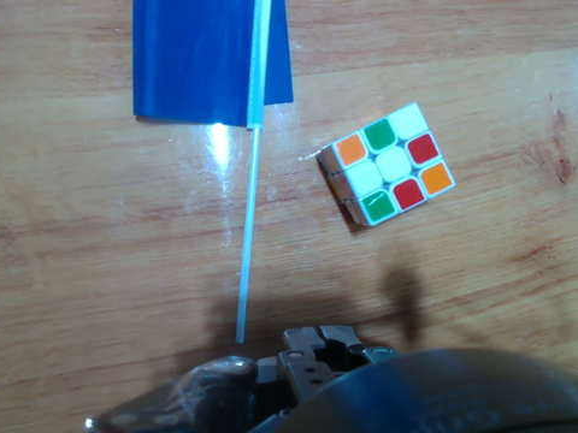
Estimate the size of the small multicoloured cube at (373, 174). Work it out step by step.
Real span ≈ 7.0 cm
Opposite edges: (335, 193), (436, 143)
Span in the image = √((436 - 335)² + (193 - 143)²) = 113 px
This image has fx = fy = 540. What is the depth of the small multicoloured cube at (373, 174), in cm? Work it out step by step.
Depth = focal length × real span / span in the image = 540 × 7.0 / 113 = 33.5 cm
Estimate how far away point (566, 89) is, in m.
0.374
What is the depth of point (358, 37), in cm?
37.3
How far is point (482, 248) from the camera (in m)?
0.377
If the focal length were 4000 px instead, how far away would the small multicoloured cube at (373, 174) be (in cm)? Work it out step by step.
Depth = focal length × real span / span in the image = 4000 × 7.0 / 113 = 247.8 cm
